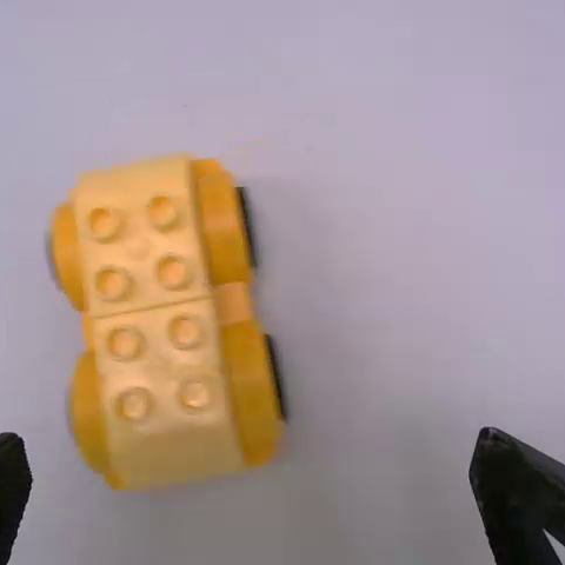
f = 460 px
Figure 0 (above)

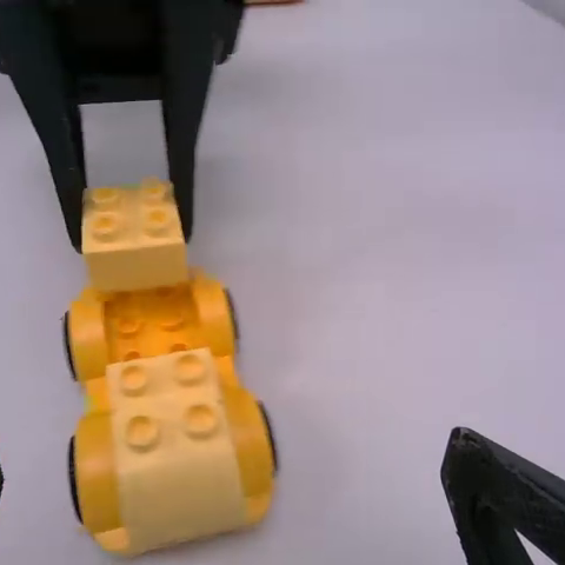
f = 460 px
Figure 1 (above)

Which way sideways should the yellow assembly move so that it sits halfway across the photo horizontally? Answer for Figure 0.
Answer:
right
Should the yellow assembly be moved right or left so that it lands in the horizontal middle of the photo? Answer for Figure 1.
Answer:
right
